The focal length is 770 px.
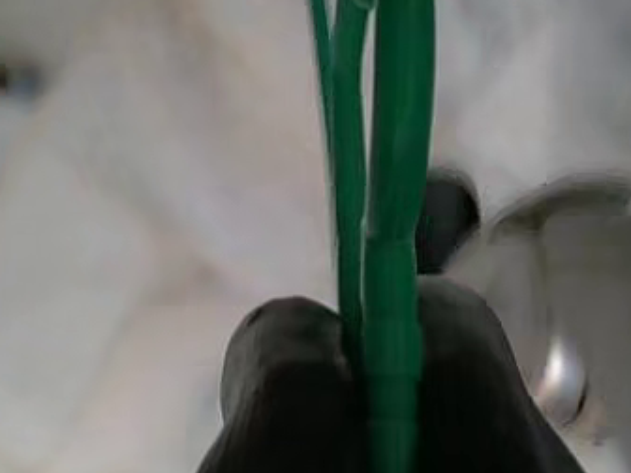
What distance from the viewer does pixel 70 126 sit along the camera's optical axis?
2.031 feet

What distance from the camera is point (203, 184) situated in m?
0.623

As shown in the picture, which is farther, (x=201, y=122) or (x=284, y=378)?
(x=201, y=122)

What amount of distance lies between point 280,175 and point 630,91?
285mm

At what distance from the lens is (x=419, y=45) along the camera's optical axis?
71 millimetres

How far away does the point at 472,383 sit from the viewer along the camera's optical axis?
6.9cm

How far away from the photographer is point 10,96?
0.618 meters

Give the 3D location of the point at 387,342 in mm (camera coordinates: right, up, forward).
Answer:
(7, -10, 71)

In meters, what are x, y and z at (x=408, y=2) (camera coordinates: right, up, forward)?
(0.008, 0.021, 0.070)

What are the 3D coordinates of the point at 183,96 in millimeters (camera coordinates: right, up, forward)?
(-106, 112, 616)

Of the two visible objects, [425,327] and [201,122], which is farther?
[201,122]

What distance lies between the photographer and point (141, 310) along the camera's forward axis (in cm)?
63.6

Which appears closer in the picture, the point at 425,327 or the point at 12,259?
the point at 425,327

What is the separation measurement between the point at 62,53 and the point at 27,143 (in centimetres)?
7.8

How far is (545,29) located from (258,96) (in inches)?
9.11

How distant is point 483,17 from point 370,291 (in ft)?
1.867

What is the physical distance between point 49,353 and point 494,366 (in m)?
0.627

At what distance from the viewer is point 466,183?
61.6 centimetres

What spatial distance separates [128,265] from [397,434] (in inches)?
23.16

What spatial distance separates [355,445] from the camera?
65 mm

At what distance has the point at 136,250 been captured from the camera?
63.0 centimetres
